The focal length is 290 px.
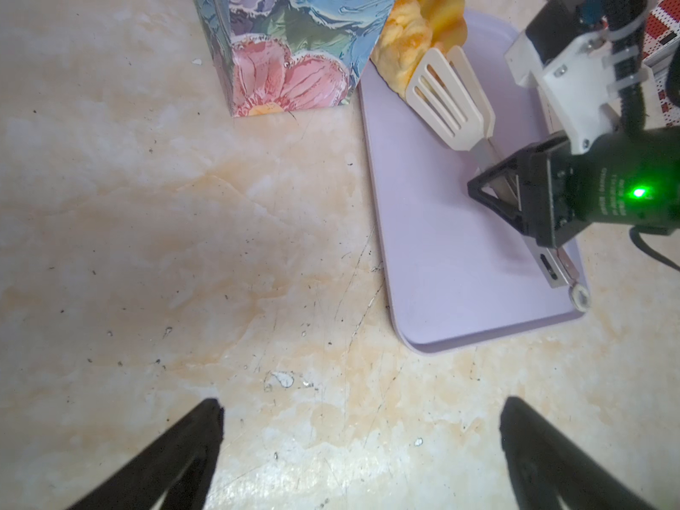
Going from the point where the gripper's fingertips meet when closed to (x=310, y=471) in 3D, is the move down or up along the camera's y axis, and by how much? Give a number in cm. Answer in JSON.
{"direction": "down", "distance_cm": 9.6}

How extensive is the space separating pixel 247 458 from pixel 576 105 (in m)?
0.311

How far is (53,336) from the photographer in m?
0.184

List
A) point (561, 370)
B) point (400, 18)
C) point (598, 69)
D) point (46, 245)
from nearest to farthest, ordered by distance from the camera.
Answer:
point (598, 69) < point (46, 245) < point (400, 18) < point (561, 370)

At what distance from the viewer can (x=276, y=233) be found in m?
0.236

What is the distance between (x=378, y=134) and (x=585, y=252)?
0.314m

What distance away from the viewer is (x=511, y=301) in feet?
0.971

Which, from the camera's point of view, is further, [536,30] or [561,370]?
[561,370]

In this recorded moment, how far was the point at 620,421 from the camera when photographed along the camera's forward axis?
1.037 ft

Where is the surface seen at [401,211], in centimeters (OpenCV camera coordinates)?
(6.1, -4.0, 27.5)

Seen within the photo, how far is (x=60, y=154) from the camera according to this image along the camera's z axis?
0.204 m

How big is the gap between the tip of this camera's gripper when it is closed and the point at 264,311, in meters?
0.143

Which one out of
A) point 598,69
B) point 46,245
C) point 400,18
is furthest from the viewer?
point 400,18

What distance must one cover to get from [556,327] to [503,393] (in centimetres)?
10.7

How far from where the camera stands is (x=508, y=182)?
24.0 centimetres

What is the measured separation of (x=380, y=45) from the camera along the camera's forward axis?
0.281 meters

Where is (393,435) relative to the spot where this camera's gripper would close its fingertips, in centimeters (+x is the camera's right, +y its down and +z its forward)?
(3.8, 8.8, 13.9)

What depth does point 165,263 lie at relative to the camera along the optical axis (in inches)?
8.24

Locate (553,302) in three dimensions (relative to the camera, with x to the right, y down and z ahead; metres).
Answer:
(0.247, 0.051, 0.314)

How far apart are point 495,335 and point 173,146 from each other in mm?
322

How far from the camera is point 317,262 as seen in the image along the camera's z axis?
242 millimetres

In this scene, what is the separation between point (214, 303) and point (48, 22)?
0.218 metres

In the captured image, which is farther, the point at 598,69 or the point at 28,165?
the point at 28,165

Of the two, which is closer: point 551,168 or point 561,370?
point 551,168

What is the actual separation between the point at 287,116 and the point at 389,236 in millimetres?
136

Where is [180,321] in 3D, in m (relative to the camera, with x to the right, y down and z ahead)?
(-0.107, 0.042, 0.205)

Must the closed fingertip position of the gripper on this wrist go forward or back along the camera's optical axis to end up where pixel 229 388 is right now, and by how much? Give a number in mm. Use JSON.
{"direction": "forward", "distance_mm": 111}
